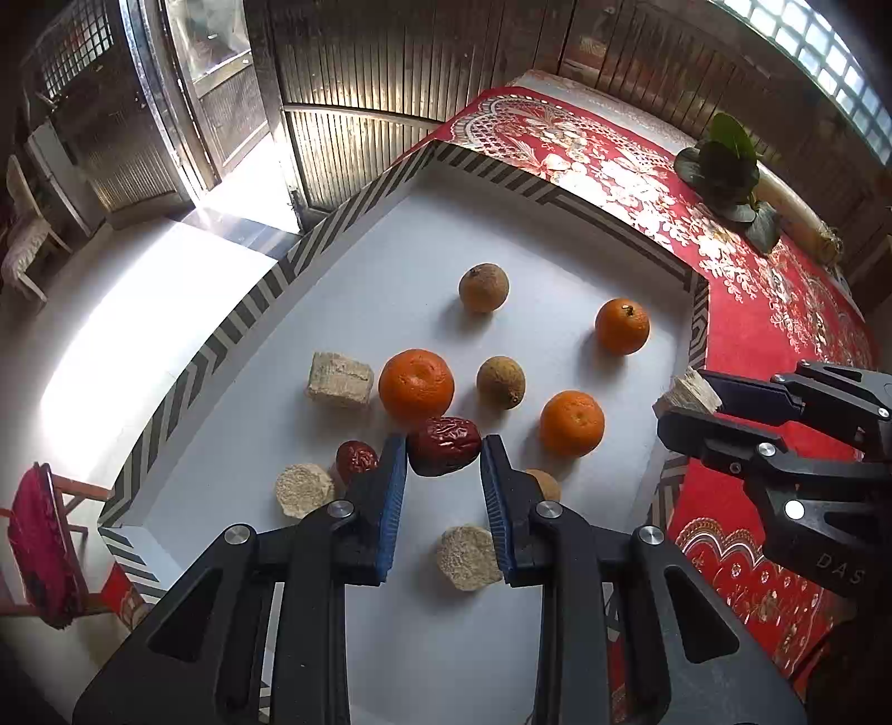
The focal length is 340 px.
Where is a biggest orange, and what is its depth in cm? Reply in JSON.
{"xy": [416, 386], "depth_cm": 14.4}
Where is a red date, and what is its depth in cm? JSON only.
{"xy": [441, 446], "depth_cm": 11.5}
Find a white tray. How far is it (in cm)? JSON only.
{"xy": [432, 653], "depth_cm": 11.8}
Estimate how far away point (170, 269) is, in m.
1.15
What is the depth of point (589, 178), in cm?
26.4
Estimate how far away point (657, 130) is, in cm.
36.5
